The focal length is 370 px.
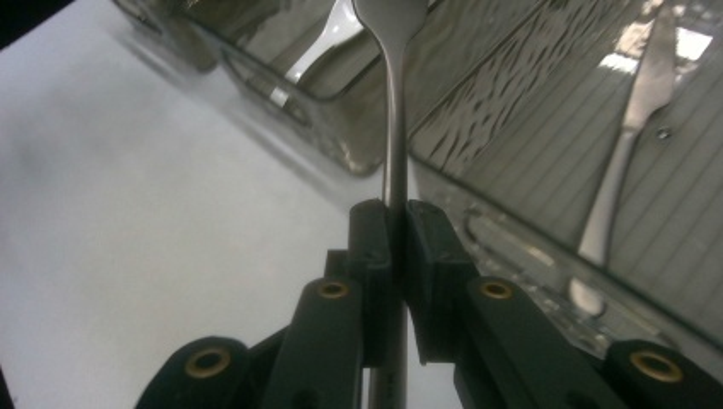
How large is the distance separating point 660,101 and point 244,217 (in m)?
0.270

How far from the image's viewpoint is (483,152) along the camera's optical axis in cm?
23.1

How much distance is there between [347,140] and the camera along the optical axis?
206 millimetres

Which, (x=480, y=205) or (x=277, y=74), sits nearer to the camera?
(x=480, y=205)

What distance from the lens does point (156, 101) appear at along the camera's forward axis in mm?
329

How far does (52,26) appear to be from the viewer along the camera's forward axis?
432 mm

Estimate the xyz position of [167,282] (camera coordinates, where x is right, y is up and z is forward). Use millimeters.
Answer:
(-126, -51, 240)

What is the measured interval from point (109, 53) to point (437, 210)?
0.429 metres

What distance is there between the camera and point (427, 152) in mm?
176

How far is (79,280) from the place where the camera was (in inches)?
10.09

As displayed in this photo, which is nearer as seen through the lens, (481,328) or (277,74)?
(481,328)

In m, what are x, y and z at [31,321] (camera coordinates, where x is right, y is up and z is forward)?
(-0.223, -0.079, 0.250)

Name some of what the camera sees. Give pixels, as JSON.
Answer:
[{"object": "fork", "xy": [393, 103]}]

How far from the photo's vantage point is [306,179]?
25.4 centimetres

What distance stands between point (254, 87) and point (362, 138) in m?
0.100

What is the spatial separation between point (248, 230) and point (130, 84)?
0.726 ft

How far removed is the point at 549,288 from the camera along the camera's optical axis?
0.159m

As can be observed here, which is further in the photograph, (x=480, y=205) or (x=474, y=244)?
(x=474, y=244)
